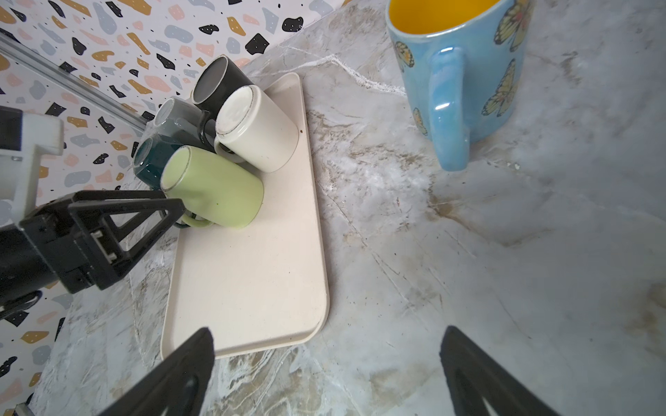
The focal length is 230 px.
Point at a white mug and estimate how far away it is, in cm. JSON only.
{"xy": [255, 129], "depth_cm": 28.4}
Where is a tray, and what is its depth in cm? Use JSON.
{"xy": [248, 278], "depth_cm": 29.8}
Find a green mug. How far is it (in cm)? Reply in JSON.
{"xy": [218, 189], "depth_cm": 28.4}
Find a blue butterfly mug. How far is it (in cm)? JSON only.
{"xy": [459, 41], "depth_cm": 13.2}
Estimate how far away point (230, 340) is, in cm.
27.9
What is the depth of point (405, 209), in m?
0.227
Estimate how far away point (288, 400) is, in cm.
22.2
